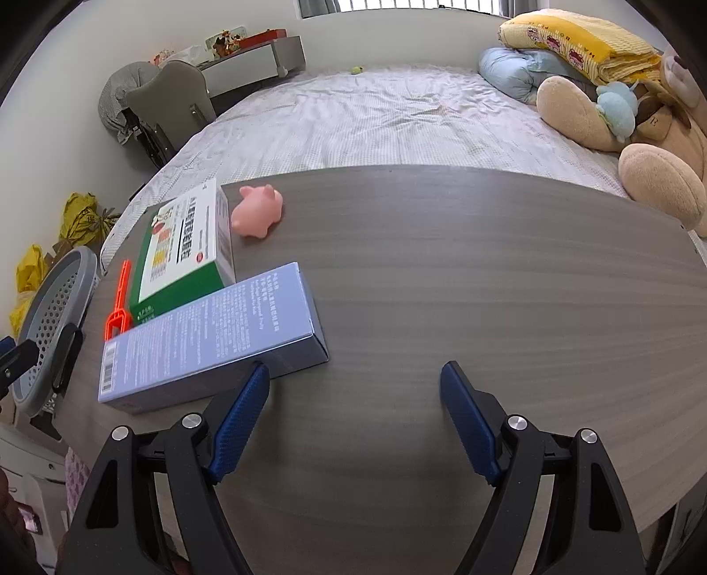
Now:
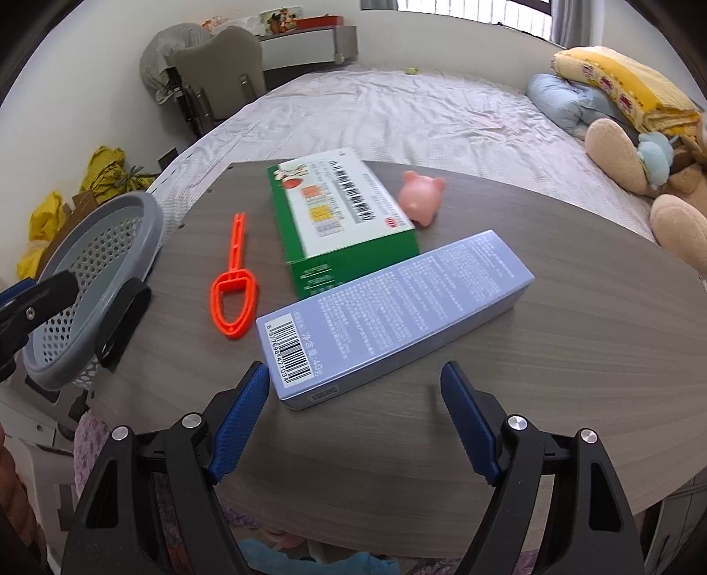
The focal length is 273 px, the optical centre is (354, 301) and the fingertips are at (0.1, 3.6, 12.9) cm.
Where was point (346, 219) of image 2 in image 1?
[171, 261]
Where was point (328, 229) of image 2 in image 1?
[157, 273]
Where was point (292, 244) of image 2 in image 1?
[135, 289]
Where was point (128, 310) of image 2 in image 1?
[70, 348]
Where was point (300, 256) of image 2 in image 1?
[136, 300]
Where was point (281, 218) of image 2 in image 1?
[139, 265]
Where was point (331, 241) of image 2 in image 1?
[155, 285]
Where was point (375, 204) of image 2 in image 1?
[198, 239]
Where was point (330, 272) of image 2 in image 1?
[153, 312]
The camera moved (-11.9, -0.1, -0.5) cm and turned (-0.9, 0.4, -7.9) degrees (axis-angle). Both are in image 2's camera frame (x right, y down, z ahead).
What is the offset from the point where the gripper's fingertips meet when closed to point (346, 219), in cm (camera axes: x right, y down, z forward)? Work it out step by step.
In image 1: (171, 261)
Lens distortion: too large to triangulate
Estimated depth ~ 16.4 cm
Right of the camera ~ -0.5 cm
Down from the camera ~ -5.1 cm
Offset = (right, down, depth) - fingertips = (-0.5, -5.1, 16.4) - (0.1, 3.6, 12.9) = (-0.6, -8.7, 3.5) cm
Is that point where the fingertips would close? no
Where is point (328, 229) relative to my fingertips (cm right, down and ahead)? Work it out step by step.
In image 1: (157, 273)
Lens distortion: too large to triangulate
Estimated depth ~ 16.0 cm
Right of the camera ~ -1.6 cm
Down from the camera ~ -4.4 cm
Offset = (right, down, depth) - fingertips = (-1.6, -4.4, 16.0) - (0.1, 3.6, 12.9) = (-1.7, -8.0, 3.1) cm
Is that point where the fingertips would close? no
